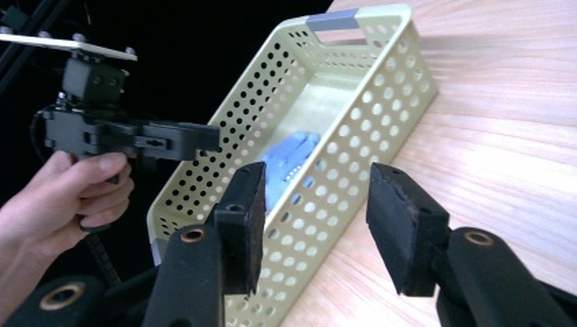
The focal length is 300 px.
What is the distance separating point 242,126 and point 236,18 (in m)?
0.620

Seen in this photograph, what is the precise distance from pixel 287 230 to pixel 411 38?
16.8 cm

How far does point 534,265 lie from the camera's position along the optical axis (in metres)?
0.161

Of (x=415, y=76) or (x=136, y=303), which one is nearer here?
(x=136, y=303)

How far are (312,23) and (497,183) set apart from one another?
22.8cm

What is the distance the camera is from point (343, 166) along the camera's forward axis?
225 mm

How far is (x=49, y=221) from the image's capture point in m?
0.251

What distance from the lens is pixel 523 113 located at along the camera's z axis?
0.203 meters

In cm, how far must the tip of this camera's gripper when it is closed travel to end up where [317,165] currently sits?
10.1

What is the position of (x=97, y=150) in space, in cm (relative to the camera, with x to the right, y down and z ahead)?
(-13.9, -0.9, 21.5)

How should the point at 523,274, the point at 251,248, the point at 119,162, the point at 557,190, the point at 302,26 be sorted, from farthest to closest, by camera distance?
the point at 302,26
the point at 119,162
the point at 557,190
the point at 251,248
the point at 523,274

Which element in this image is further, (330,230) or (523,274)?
(330,230)

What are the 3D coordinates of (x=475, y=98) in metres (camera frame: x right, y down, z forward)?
(0.148, -0.051, 0.232)

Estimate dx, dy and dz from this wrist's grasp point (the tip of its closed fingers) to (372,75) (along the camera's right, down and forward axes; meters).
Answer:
(0.049, -0.067, 0.090)

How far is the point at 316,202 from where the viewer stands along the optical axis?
0.222 meters

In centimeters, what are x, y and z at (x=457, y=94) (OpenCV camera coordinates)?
(14.1, -5.7, 24.5)

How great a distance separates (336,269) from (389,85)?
15.2 centimetres

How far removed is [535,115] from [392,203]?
0.184 m

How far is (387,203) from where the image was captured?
0.285 ft

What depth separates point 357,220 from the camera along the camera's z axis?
0.253m

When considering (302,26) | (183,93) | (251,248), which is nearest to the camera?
(251,248)

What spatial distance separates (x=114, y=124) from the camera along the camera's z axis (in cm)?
21.9

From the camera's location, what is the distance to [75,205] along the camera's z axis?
25.8 centimetres

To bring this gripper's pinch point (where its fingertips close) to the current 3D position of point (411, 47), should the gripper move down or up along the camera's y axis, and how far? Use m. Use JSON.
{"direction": "up", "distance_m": 0.093}

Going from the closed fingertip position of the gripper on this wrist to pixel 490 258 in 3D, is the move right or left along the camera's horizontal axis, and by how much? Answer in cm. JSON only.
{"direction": "right", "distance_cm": 3.2}

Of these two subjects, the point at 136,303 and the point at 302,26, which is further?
the point at 302,26

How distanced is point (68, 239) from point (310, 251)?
0.228 metres
